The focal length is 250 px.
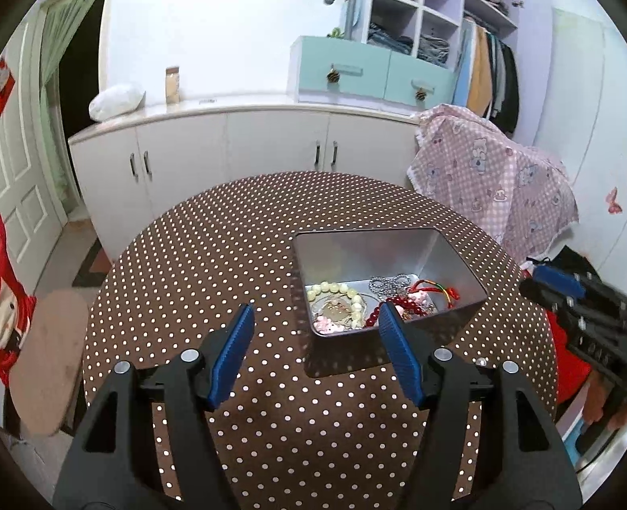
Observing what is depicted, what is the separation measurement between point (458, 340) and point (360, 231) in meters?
0.143

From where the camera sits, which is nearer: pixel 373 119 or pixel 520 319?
pixel 520 319

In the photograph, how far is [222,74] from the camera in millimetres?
943

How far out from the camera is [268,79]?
1017mm

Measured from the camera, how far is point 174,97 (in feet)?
2.832

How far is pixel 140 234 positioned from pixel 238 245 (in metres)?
0.144

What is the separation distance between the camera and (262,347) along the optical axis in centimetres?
18.5

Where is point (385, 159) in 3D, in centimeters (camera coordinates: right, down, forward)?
(30.5, -40.3, 95.8)

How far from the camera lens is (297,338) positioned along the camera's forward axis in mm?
195

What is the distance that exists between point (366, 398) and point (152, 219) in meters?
1.103

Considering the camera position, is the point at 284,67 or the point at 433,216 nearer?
the point at 433,216

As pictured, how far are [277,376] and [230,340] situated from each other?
101 millimetres

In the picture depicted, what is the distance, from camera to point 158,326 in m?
0.181

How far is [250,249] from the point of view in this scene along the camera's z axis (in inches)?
10.62

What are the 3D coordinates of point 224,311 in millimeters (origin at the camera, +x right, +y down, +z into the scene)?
(-79, 51, 205)

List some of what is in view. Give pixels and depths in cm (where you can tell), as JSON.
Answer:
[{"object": "silver metal tin", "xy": [455, 268], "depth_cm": 19.5}, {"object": "brown polka-dot table", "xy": [218, 252], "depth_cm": 26.0}, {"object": "round brown stool", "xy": [47, 357]}, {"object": "red bead bracelet", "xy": [411, 305]}, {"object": "pink checked cloth", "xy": [494, 185], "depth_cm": 63.0}, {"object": "silver chain", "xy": [389, 283]}]

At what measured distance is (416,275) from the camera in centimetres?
25.1

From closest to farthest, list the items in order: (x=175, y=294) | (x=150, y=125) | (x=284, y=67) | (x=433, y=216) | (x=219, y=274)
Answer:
(x=175, y=294) < (x=219, y=274) < (x=433, y=216) < (x=150, y=125) < (x=284, y=67)
